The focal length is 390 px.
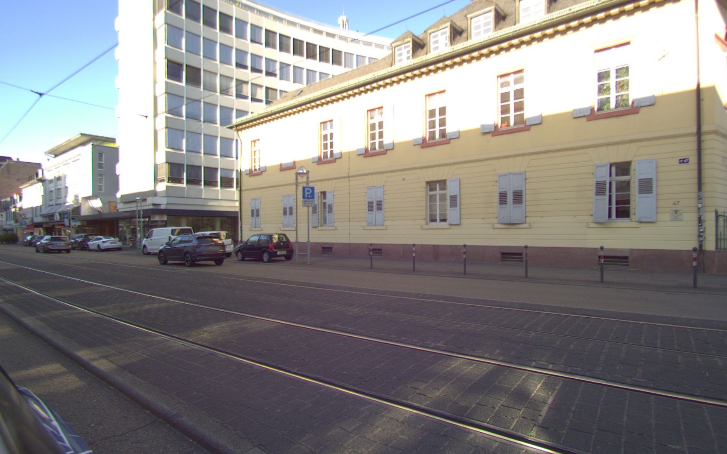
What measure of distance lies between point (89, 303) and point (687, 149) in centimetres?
1692

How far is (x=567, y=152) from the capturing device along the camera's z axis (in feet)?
47.5

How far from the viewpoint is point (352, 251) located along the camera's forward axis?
2118 centimetres

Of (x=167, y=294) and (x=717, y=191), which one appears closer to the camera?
(x=167, y=294)

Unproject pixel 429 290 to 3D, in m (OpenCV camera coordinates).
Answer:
(1.64, 1.53, 9.57)

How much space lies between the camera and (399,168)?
19.1m

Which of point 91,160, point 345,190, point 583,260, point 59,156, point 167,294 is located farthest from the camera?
point 59,156

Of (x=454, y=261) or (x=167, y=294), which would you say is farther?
(x=454, y=261)

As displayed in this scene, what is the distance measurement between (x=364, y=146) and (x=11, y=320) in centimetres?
1633

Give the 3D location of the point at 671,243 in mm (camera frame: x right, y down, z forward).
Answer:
(9929, 525, 12581)

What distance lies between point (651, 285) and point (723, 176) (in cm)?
533

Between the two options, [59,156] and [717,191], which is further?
[59,156]

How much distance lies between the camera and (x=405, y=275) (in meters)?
13.3

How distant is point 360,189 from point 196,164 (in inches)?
972

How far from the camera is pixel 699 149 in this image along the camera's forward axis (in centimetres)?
1214

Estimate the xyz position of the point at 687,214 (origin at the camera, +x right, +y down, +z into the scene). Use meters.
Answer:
(10.26, -0.36, 12.34)

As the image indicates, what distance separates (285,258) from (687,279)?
16280 millimetres

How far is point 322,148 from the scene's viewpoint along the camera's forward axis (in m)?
23.0

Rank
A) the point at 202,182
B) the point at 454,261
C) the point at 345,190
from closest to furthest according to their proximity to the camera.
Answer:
the point at 454,261
the point at 345,190
the point at 202,182

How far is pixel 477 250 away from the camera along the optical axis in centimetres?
1665

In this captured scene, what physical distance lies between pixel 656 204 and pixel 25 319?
54.6ft

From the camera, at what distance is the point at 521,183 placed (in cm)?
1548

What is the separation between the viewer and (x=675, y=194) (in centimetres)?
1252
